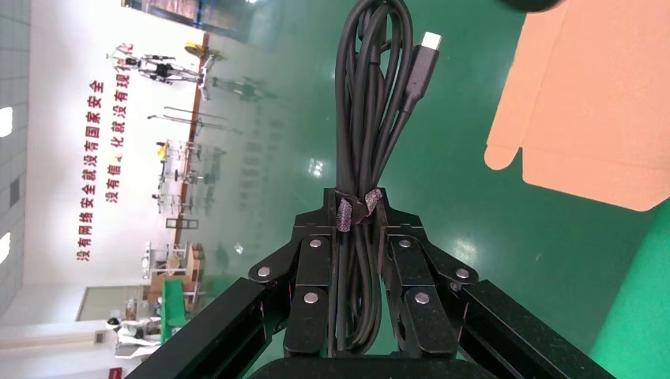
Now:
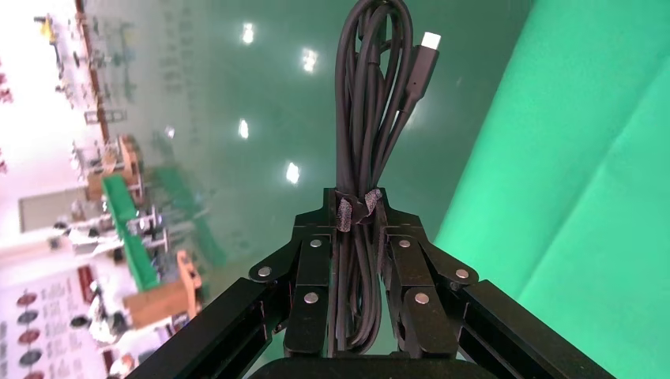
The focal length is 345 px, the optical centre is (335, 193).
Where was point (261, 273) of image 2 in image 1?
on the gripper
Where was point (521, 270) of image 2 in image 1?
out of view
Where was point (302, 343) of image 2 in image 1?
on the gripper
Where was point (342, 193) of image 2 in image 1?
on the gripper
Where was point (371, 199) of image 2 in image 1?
on the gripper
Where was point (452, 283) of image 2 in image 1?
on the gripper
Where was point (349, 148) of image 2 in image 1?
on the gripper
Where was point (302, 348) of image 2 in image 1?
on the gripper
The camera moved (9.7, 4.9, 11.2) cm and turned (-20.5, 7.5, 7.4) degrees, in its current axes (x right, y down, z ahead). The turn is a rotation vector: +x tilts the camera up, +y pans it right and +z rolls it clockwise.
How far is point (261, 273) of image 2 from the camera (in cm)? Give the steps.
In image 1: it moves with the camera, so can't triangulate
Depth by eye ~ 10.8 cm
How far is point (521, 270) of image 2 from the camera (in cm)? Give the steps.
In image 1: out of view, so can't triangulate
Depth by eye ~ 34.3 cm
